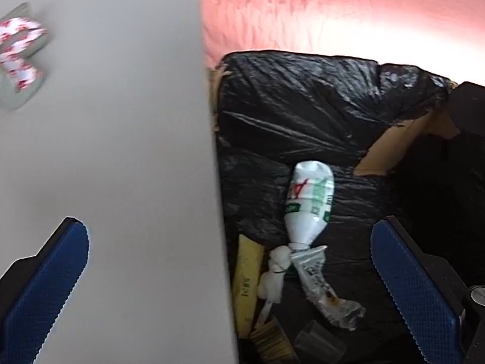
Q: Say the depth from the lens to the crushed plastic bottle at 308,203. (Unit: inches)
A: 18.4 in
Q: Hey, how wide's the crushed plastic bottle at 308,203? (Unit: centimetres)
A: 6.4 cm
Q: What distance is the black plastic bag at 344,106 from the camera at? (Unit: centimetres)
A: 42.1 cm
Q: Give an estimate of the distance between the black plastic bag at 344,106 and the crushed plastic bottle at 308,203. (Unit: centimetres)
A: 14.1 cm
